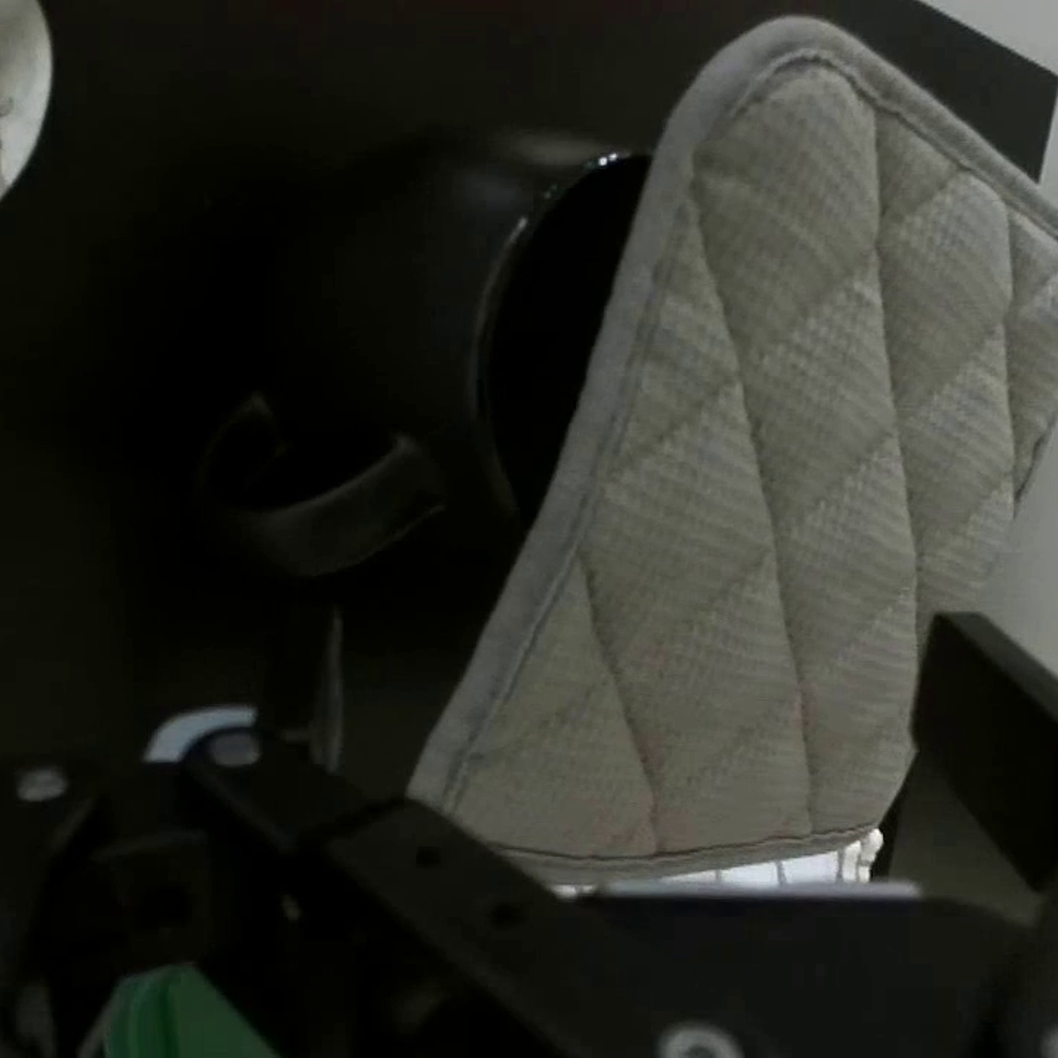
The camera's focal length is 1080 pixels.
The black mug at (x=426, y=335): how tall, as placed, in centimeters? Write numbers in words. ten centimetres
